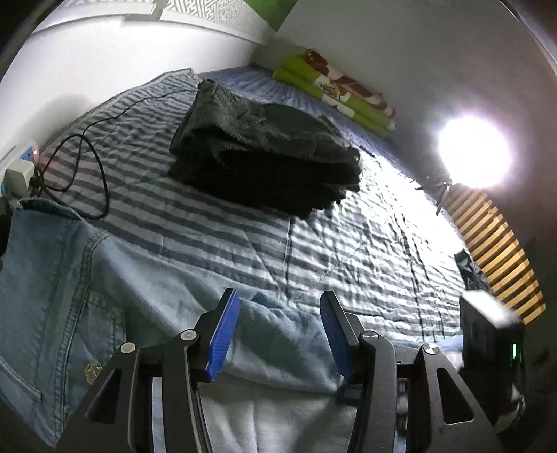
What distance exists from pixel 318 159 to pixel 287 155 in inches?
1.47

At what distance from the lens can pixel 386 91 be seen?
110.0 centimetres

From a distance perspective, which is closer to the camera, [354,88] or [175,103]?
[175,103]

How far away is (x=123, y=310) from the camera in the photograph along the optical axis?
110 millimetres

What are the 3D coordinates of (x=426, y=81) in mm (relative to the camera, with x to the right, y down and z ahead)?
(1034, -1100, 934)

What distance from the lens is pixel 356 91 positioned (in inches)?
41.45

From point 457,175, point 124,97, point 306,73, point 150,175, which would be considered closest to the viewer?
point 150,175

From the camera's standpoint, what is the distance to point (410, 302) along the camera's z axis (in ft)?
0.971

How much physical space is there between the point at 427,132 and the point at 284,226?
1.589m

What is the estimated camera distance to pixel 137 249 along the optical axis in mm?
167

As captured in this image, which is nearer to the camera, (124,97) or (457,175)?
(124,97)

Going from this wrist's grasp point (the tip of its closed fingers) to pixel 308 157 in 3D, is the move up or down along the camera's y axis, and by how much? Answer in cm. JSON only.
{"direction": "up", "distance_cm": 12.4}

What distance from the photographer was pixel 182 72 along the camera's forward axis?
0.482 m

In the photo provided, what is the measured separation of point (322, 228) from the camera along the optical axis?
30.2cm

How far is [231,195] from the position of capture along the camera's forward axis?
0.812ft

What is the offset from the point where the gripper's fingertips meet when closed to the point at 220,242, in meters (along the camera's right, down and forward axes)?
(-0.062, -0.028, 0.084)

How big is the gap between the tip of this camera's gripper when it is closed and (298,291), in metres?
0.094

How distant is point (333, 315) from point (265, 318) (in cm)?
7.2

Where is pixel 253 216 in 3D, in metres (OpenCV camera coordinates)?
(-0.034, -0.024, 0.258)

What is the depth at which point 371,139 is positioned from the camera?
987mm

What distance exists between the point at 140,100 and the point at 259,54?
1.338 m

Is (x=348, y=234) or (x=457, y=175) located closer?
(x=348, y=234)

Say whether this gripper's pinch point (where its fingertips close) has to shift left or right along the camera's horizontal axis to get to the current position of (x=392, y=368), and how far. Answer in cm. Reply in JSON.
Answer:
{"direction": "right", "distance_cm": 3.6}

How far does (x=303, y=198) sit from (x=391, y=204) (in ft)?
1.114

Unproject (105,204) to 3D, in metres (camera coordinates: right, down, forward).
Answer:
(-0.191, -0.034, 0.172)

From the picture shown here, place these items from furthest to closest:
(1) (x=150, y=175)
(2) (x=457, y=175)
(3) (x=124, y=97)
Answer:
1. (2) (x=457, y=175)
2. (3) (x=124, y=97)
3. (1) (x=150, y=175)

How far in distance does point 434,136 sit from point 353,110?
69.3 centimetres
